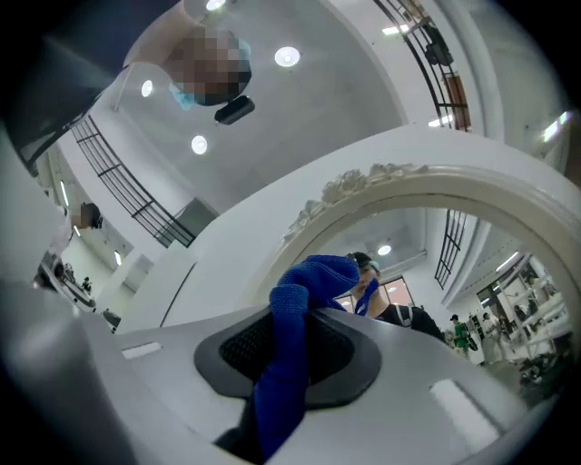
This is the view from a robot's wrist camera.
Find the depth of the spot at pixel 243,318. [cm] 7.6 centimetres
please estimate depth for the spot at pixel 268,124
[cm] 286.1 centimetres
Depth estimate for the spot at pixel 340,182, please. [cm] 26.6 centimetres
